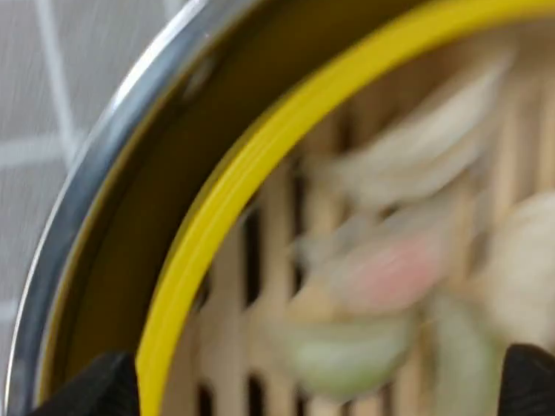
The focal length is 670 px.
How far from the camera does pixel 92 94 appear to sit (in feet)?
0.69

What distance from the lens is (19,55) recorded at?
0.21 m

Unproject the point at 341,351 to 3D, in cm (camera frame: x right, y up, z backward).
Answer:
(2.0, -4.5, -21.0)

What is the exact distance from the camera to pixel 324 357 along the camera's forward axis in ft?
0.69

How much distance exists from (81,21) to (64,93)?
0.02 metres

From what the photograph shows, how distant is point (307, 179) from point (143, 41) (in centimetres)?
6.5

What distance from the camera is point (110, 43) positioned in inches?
8.22

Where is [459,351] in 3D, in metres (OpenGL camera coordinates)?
(0.060, -0.048, -0.221)

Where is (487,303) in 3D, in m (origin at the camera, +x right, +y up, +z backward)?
(0.071, -0.032, -0.225)

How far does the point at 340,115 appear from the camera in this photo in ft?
0.65

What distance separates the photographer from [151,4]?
208 millimetres

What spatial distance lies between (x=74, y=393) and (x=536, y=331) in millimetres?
176

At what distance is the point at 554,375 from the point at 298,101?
0.09 meters

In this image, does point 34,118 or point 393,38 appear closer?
point 393,38

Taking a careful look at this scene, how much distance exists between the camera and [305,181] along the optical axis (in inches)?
8.05

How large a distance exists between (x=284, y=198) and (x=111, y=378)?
0.11m

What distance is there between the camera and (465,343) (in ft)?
0.72

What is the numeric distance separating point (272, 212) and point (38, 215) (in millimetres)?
73

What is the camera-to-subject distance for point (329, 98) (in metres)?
0.16
